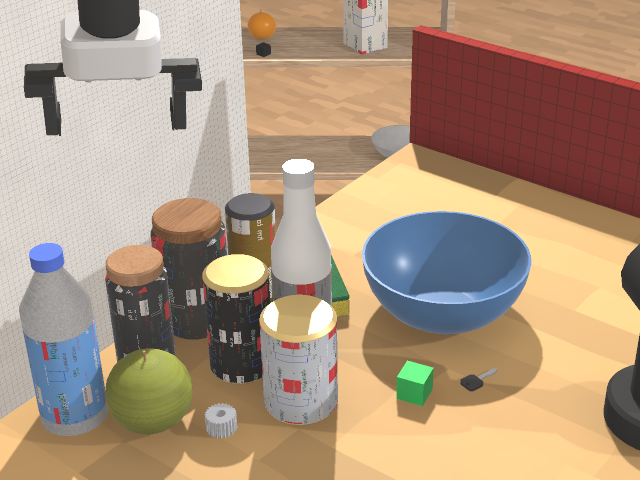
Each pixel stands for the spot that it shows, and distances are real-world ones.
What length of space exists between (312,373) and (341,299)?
0.185 m

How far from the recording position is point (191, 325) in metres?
1.206

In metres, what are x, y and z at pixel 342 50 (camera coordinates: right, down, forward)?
(0.050, -0.422, 2.510)

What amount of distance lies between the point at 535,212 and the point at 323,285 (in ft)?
1.388

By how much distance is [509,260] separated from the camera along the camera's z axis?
126.2 cm

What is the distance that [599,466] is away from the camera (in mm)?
1051

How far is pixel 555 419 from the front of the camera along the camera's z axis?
3.629 feet

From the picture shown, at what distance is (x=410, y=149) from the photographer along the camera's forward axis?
1.583 meters

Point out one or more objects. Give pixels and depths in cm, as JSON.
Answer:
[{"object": "block", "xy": [414, 383], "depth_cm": 111.5}, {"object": "gear", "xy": [221, 420], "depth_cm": 108.6}]

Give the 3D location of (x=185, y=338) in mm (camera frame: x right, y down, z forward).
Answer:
(-146, 107, 1219)

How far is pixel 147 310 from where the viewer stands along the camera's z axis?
1.106 m

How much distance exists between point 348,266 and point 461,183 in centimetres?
24.8

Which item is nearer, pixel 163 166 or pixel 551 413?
pixel 551 413

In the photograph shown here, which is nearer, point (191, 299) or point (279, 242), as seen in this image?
point (279, 242)

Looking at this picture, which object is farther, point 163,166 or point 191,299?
point 163,166

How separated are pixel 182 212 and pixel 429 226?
0.971 feet

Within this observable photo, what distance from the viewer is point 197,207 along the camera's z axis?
118.9 centimetres

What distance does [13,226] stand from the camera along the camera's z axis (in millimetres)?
1486
